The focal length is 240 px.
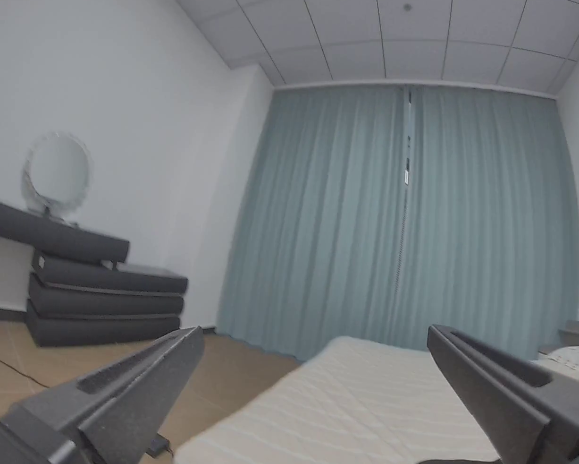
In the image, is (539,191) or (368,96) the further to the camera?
(368,96)

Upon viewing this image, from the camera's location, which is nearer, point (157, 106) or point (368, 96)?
point (157, 106)

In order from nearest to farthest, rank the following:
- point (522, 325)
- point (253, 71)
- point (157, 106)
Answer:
point (522, 325) → point (157, 106) → point (253, 71)

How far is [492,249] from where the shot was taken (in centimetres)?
158.1

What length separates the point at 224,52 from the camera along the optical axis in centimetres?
230.0

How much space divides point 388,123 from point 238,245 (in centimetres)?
196.4

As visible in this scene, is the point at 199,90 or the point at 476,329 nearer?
the point at 476,329

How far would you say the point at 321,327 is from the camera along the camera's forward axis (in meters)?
2.048

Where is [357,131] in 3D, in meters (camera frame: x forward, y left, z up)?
(2.256, -0.673, 1.005)

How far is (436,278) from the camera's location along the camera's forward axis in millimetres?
1743

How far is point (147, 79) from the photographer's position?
1721 mm

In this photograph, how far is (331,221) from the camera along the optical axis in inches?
86.44

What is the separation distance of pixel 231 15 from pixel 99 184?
1.880 m

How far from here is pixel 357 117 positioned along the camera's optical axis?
90.07 inches

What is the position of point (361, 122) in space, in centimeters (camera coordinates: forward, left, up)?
(226.0, -71.9, 110.6)

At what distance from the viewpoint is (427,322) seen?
1698 millimetres

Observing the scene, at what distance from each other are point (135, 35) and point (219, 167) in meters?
1.400

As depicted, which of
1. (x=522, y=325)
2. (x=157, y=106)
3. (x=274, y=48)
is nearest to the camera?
(x=522, y=325)

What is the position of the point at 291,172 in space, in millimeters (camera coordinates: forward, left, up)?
(2477, -14, 613)

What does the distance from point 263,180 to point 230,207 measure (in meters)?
0.460

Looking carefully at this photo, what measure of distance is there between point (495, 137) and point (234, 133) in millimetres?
2557

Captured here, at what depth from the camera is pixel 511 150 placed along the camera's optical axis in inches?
63.52

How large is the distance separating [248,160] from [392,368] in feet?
7.656
